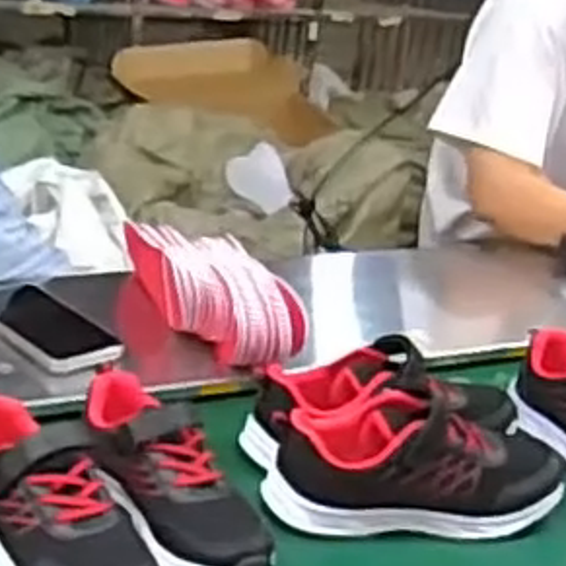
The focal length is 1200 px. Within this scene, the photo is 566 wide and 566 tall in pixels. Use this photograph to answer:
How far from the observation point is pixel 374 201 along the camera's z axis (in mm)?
2181

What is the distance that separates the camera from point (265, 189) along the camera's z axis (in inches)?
89.21

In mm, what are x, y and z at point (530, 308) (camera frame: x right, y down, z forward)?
(288, 30, 1421)

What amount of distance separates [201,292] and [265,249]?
102.6cm

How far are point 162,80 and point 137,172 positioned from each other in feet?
1.908

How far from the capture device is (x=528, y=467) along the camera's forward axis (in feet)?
3.024

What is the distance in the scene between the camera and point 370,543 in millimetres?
856

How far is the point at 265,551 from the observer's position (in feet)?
2.641

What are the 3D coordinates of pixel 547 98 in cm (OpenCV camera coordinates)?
(31.0, -21.7, 143.6)

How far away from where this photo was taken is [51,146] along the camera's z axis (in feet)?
7.765

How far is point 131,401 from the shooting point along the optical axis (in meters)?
0.906

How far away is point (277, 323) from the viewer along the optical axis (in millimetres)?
1025

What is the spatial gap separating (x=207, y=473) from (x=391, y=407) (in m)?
0.162

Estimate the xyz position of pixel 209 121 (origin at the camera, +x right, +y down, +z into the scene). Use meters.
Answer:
(-0.149, -0.323, 2.403)

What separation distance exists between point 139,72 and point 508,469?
2.061 metres

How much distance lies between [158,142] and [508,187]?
1.077 m

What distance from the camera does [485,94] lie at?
1.413m

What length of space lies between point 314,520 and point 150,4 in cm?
216.4
